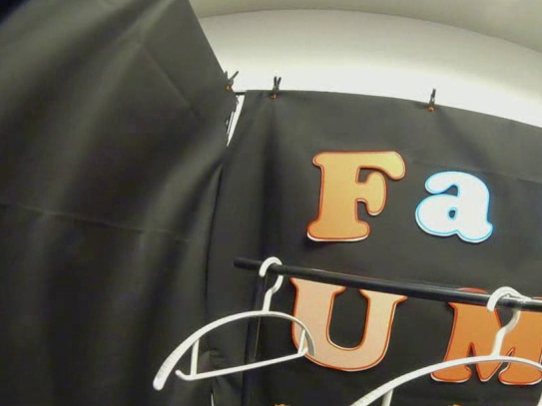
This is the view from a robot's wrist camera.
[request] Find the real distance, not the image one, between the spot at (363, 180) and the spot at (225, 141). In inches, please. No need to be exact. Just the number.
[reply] 20
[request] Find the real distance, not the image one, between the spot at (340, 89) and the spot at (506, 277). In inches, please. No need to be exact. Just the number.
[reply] 36
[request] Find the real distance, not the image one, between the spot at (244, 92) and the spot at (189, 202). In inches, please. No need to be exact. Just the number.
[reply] 22
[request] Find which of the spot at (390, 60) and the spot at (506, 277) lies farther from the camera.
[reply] spot at (390, 60)
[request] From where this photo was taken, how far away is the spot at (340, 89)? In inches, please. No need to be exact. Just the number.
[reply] 43
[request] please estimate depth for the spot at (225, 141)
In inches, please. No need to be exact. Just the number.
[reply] 43
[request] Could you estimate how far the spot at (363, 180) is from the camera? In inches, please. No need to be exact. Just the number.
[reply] 36
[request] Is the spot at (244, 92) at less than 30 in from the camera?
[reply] no
